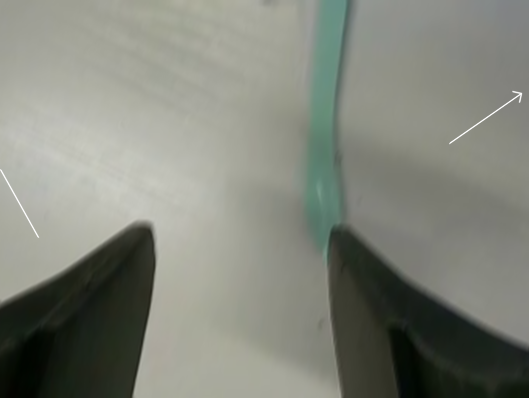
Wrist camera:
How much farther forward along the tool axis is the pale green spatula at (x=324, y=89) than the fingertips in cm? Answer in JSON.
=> {"result_cm": 6.2}
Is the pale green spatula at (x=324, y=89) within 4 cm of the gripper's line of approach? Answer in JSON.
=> {"result": true}
